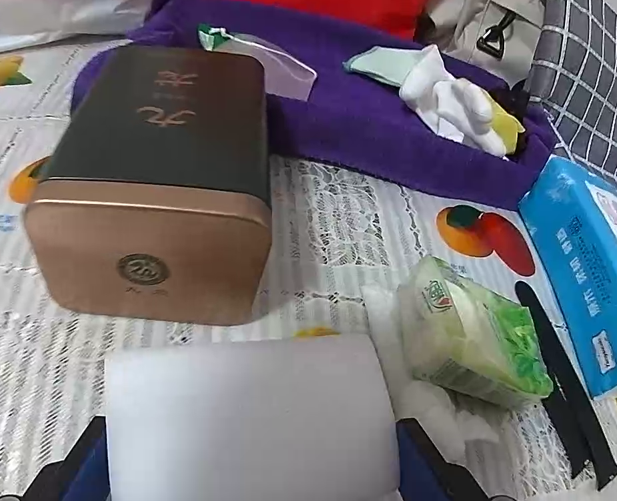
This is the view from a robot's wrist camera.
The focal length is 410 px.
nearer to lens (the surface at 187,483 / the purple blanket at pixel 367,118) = the surface at 187,483
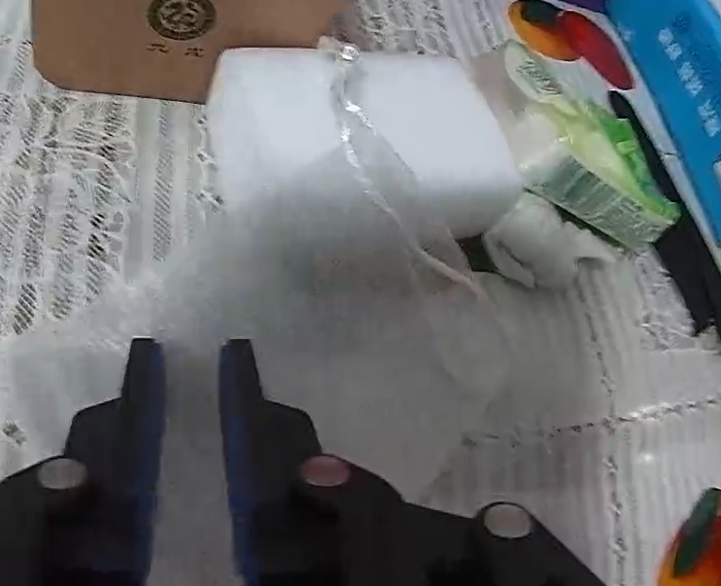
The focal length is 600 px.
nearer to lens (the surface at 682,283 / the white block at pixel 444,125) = the white block at pixel 444,125
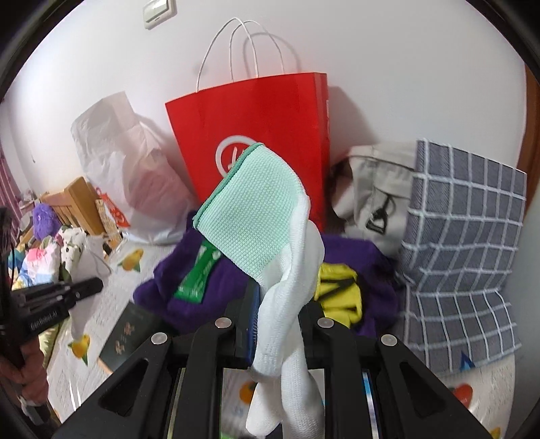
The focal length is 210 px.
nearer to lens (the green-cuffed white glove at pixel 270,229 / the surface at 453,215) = the green-cuffed white glove at pixel 270,229
